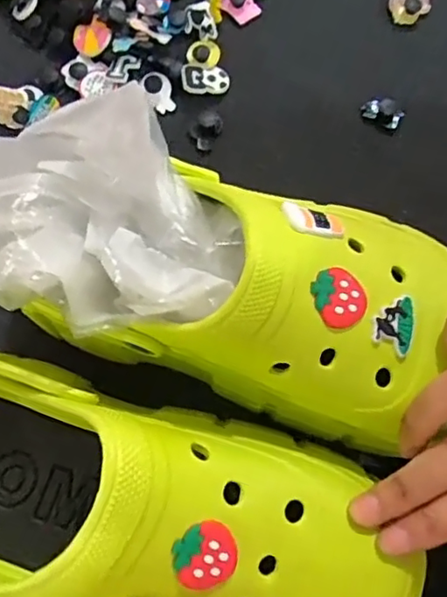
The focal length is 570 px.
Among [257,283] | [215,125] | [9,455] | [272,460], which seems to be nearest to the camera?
[257,283]

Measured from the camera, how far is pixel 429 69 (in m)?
0.38

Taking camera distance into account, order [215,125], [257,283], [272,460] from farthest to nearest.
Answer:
1. [215,125]
2. [272,460]
3. [257,283]

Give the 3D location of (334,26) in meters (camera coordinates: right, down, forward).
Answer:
(0.077, -0.187, 0.383)

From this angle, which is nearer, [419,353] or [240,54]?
[419,353]

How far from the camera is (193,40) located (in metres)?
0.38

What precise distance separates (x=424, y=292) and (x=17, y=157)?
186 millimetres

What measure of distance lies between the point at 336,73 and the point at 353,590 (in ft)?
1.03

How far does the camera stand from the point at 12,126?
1.242 feet

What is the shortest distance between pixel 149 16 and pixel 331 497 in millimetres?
324

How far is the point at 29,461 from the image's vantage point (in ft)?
0.91

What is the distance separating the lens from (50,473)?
0.28 m

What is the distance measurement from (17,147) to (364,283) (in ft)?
0.52

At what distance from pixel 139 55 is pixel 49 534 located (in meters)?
0.28

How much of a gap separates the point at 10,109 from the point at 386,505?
320 mm

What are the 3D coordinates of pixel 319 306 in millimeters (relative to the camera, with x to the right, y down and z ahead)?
(40, 3, 235)

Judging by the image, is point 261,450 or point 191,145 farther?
point 191,145

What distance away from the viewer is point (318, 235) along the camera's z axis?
9.82 inches

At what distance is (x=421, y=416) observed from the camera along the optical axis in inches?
8.91

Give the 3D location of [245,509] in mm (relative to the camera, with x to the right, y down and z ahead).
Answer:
(9, 84, 231)

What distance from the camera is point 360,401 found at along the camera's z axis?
244 millimetres

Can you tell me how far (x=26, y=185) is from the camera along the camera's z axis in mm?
240
